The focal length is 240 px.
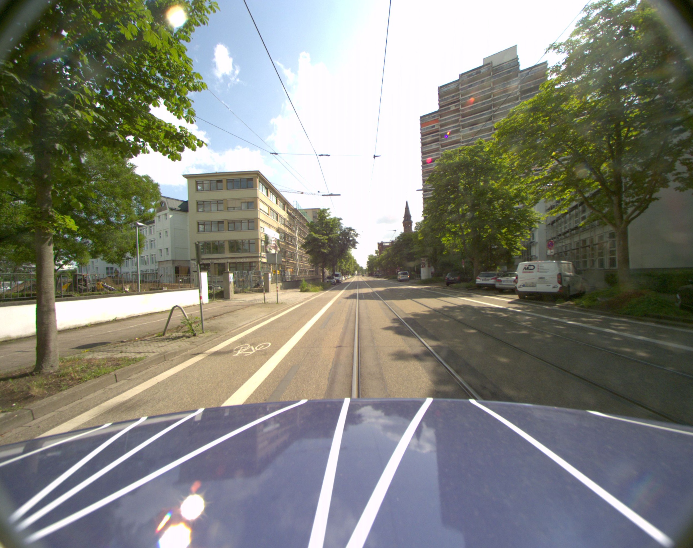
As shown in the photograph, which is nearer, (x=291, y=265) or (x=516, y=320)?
(x=516, y=320)

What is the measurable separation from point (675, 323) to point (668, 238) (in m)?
14.8

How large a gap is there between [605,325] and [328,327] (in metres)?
8.12

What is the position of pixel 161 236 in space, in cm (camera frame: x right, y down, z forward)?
(-4291, -920, 5588)

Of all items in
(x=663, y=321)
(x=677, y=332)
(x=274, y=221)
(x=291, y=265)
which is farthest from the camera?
(x=291, y=265)

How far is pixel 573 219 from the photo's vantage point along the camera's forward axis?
84.1ft

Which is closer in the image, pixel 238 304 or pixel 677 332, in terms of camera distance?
pixel 677 332

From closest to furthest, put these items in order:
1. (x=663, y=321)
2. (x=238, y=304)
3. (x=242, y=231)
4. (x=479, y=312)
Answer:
(x=663, y=321) < (x=479, y=312) < (x=238, y=304) < (x=242, y=231)

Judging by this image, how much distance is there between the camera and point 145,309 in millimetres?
10205

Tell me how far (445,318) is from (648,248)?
1758 centimetres

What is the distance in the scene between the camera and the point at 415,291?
69.6ft

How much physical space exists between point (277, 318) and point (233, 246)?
49.4m

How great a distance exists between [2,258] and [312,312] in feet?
85.2

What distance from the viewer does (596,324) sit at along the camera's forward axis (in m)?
7.15

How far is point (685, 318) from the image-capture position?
7.13 m

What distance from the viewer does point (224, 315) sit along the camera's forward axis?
10.8m

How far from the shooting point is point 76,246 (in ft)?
59.9

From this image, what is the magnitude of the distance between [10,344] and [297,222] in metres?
69.9

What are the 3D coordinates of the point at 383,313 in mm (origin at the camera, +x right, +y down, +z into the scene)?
(1524, 1566, 10504)

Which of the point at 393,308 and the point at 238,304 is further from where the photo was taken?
the point at 238,304

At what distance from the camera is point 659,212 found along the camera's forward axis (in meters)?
15.4

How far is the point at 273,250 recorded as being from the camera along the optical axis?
27649mm

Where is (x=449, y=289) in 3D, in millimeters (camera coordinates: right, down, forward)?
(9393, 1202, 22596)
